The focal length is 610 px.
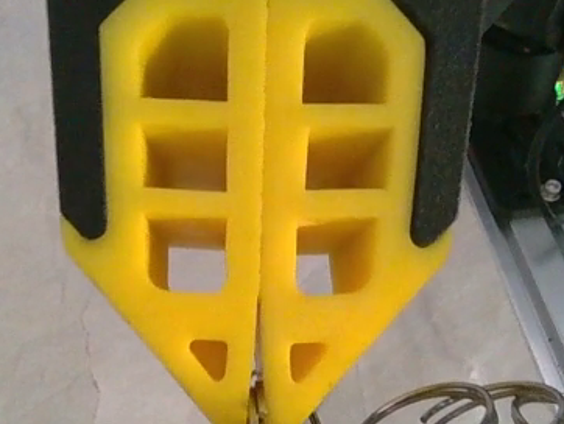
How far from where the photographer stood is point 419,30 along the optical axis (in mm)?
78

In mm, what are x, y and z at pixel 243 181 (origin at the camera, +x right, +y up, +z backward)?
(-5, 4, -77)

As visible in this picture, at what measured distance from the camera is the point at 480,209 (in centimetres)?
39.3

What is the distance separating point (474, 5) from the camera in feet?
0.254

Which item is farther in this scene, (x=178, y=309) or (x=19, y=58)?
(x=19, y=58)

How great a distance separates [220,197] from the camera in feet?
0.253

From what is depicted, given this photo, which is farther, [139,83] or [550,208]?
[550,208]

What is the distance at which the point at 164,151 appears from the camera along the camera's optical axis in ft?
0.268

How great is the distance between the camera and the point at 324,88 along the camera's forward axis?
0.088 meters

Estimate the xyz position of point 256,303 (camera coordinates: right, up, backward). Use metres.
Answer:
(-0.003, -0.012, -0.080)

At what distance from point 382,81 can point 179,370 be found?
0.046 meters

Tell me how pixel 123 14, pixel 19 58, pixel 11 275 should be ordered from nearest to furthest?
1. pixel 123 14
2. pixel 11 275
3. pixel 19 58

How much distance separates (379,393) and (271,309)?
0.836ft

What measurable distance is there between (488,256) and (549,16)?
0.444 feet

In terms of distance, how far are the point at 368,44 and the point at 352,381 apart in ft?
0.876

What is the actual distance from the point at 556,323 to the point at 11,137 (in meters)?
0.389

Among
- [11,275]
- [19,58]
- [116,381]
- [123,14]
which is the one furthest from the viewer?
[19,58]

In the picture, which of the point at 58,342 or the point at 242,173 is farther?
the point at 58,342

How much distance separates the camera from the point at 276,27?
0.248ft

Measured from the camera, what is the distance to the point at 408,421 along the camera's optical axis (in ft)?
1.005

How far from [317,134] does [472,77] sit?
0.068ft

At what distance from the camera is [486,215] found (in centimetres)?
39.0

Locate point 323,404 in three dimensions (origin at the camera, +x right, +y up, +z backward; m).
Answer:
(0.021, -0.100, -0.314)
